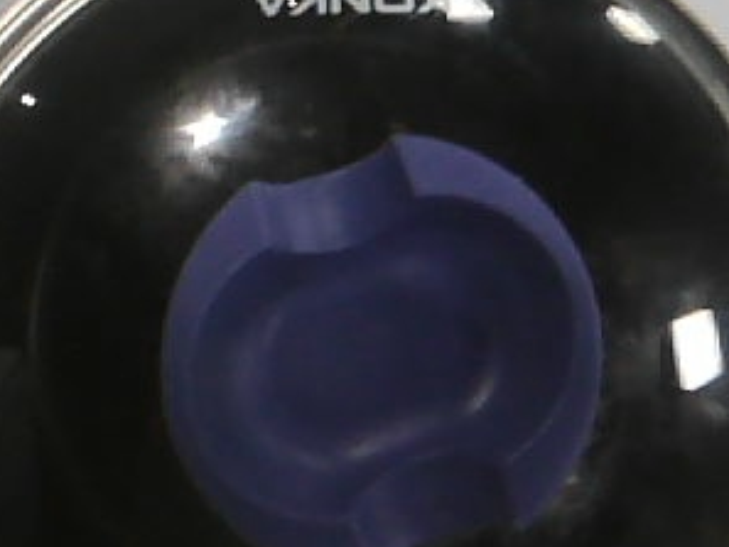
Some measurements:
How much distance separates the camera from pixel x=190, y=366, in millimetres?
161 mm

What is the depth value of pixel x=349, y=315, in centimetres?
16.6 cm

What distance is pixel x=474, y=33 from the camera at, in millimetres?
209 mm

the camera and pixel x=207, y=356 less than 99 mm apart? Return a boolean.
false

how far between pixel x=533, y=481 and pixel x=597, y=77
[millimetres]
80 mm

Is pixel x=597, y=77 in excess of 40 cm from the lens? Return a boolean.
false

